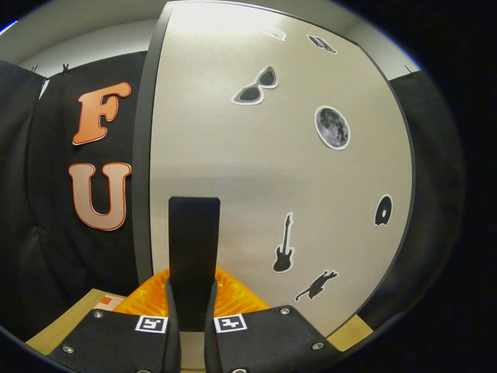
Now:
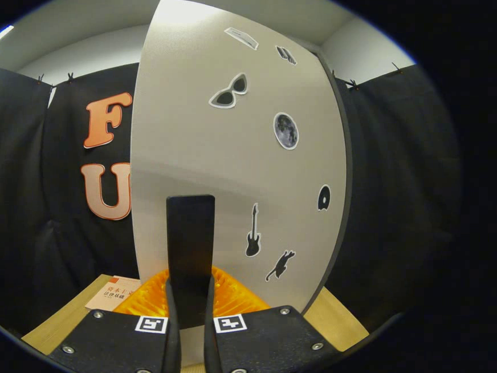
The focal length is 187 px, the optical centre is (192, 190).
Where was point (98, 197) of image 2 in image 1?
[88, 202]
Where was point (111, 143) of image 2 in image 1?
[104, 139]
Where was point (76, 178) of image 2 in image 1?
[63, 179]
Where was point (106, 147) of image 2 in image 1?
[98, 144]
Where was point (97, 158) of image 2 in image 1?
[87, 157]
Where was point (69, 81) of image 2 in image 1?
[64, 73]
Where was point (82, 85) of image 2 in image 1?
[78, 76]
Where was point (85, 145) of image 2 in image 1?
[74, 141]
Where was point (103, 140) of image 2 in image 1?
[95, 135]
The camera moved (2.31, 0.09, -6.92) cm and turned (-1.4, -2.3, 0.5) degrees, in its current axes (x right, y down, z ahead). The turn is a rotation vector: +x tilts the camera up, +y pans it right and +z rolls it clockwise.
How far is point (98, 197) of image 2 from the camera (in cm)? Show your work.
Same point in image 1: (88, 202)
Lens distortion: too large to triangulate
Depth by eye: about 63.8 cm
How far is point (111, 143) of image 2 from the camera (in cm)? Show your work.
Same point in image 1: (104, 139)
Lens distortion: too large to triangulate
Depth by eye: about 63.1 cm
